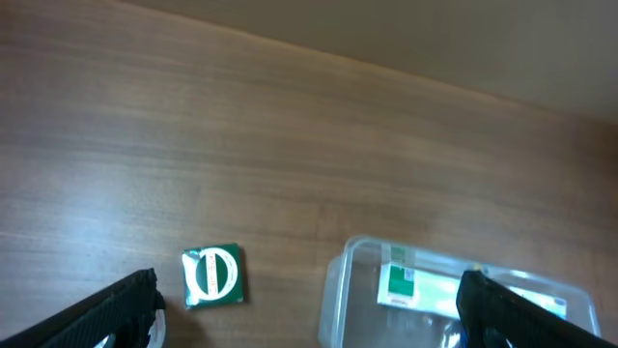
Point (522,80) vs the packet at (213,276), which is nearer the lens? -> The packet at (213,276).
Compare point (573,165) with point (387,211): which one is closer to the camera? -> Point (387,211).
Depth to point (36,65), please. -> 422 mm.
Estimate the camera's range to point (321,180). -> 454 mm.
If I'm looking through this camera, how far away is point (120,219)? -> 375 mm.
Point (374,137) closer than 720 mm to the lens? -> Yes.
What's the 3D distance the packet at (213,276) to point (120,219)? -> 138 mm.
